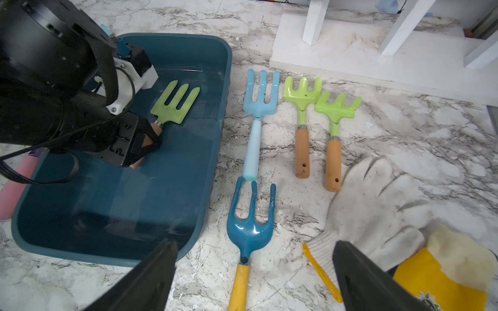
How far across, left or right, is the storage box at (121, 205) from the jaws?
[1] left by 21.0 centimetres
[2] right by 21.0 centimetres
Answer: [1]
Where does the dark-blue fork at (249, 229) sit laterally compared with the fingertips (centimeters)?
Answer: Left by 0.3 centimetres.
If the hand keeps moving straight where it points, how far until the fingertips are level with the dark-blue fork at (249, 229)?
[1] 24.7 centimetres
[2] 12.3 centimetres
Answer: [2]
Suppose you drive the end effector forward by 10 centimetres. Would you still come up short of the storage box at (121, 205)?
[1] No
[2] Yes
Answer: [2]
